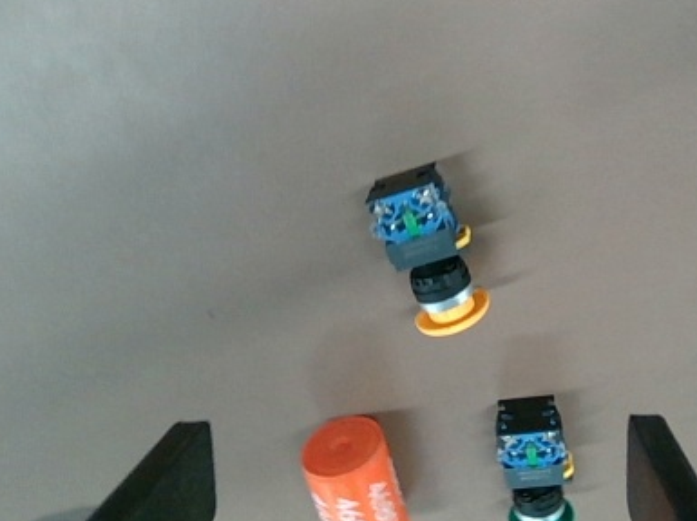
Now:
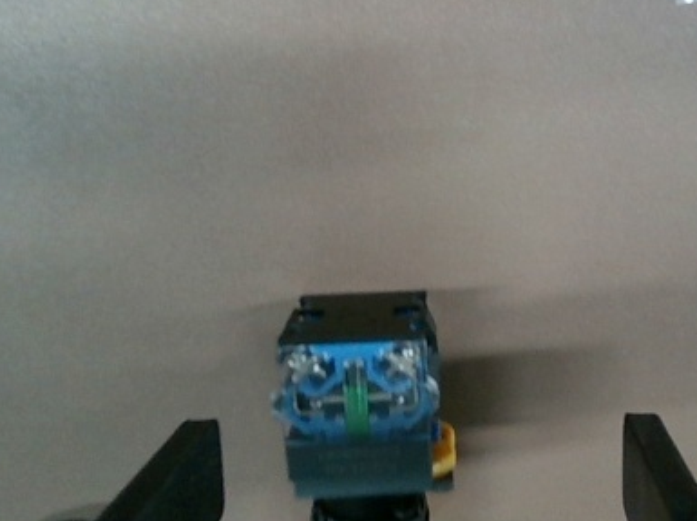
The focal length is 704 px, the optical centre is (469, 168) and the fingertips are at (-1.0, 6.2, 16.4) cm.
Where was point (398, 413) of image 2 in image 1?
[430, 221]
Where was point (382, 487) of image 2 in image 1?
[435, 257]
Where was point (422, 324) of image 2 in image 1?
[431, 177]
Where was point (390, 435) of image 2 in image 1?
[429, 232]
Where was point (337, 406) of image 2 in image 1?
[401, 224]
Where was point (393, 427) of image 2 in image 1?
[430, 228]
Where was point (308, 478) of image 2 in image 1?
[399, 261]
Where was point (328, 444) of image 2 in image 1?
[403, 243]
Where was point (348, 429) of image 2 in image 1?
[410, 234]
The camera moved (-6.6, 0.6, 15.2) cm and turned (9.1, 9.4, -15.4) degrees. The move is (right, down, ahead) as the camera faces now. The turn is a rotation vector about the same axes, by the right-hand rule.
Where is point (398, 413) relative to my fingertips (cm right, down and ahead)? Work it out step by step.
In image 1: (430, 221)
Lens distortion: small
Without the rotation = (430, 221) rotated by (-9.1, -9.4, 15.4) degrees = (282, 308)
Parallax in x = 282 - 398 = -116 px
Pixels from centre = 282 - 469 = -187 px
Depth = (focal length · move right - pixels from centre · move ahead) / parallax = (704 · (-6.6) - (-187) · 15.2) / (-116) = (-4646.4 - (-2842.4)) / (-116) = -1804 / (-116) = 15.6 cm
Right of the camera = (x - centre x) · depth / focal length = (398 - 469) · 15.6 / 704 = -1.6 cm
Down from the camera = (y - centre y) · depth / focal length = (413 - 168) · 15.6 / 704 = 5.4 cm
From the fingertips = (right, down, depth) - fingertips = (-1.6, 5.4, 15.6) - (-1.0, 6.2, 16.4) = (-0.6, -0.8, -0.8) cm
Would the fingertips close on that exact spot? yes
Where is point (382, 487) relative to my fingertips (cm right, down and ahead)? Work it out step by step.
In image 1: (435, 257)
Lens distortion: small
Without the rotation = (435, 257) rotated by (-9.1, -9.4, 15.4) degrees = (276, 347)
Parallax in y = 347 - 487 = -140 px
Pixels from centre = 347 - 168 = 179 px
Depth = (focal length · move down - pixels from centre · move ahead) / parallax = (704 · 0.6 - 179 · 15.2) / (-140) = (422.4 - 2720.8) / (-140) = -2298.4 / (-140) = 16.4 cm
Right of the camera = (x - centre x) · depth / focal length = (382 - 469) · 16.4 / 704 = -2.0 cm
Down from the camera = (y - centre y) · depth / focal length = (487 - 168) · 16.4 / 704 = 7.4 cm
From the fingertips = (right, down, depth) - fingertips = (-2.0, 7.4, 16.4) - (-1.0, 6.2, 16.4) = (-1.0, 1.2, 0.0) cm
Would the fingertips close on that exact spot? maybe
